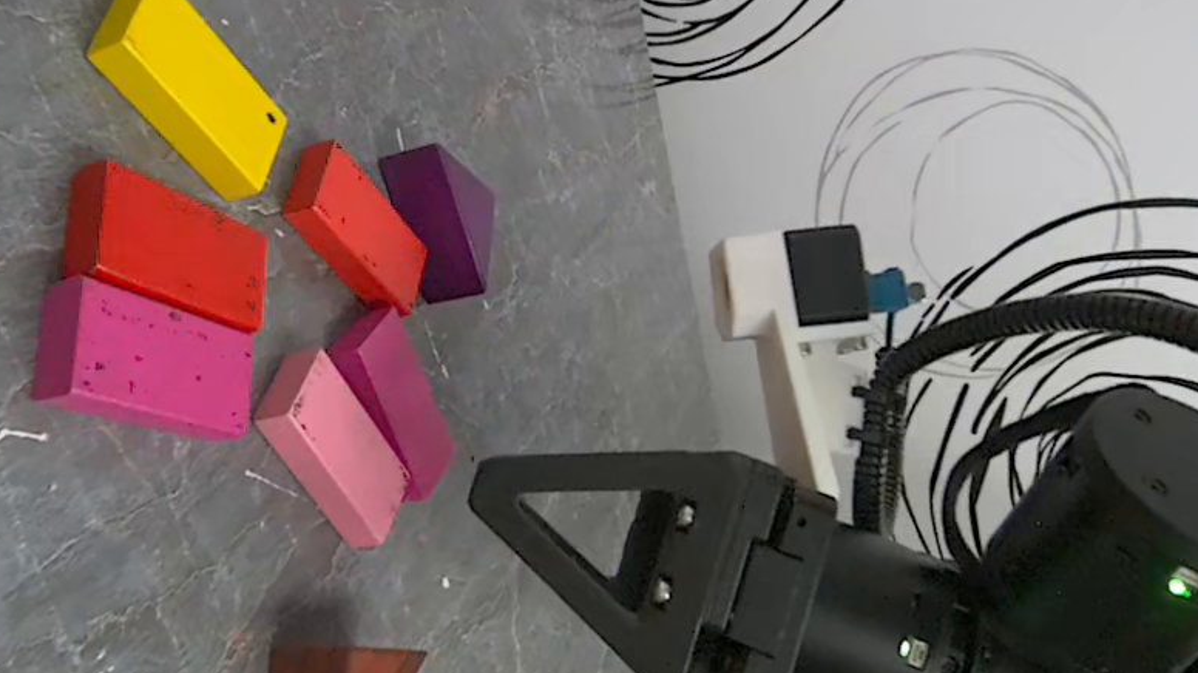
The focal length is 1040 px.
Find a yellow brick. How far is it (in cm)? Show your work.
Position in the image: (153, 53)
Opposite edges: (114, 4), (270, 168)
Size in pixels = sqrt((270 - 114)^2 + (168 - 4)^2) = 226 px
Actual size ≈ 6.3 cm
Depth = focal length * actual size / size in pixels = 1040 * 6.3 / 226 = 29.0 cm
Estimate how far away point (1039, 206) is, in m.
0.666
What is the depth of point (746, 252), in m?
0.340
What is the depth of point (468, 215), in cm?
39.8
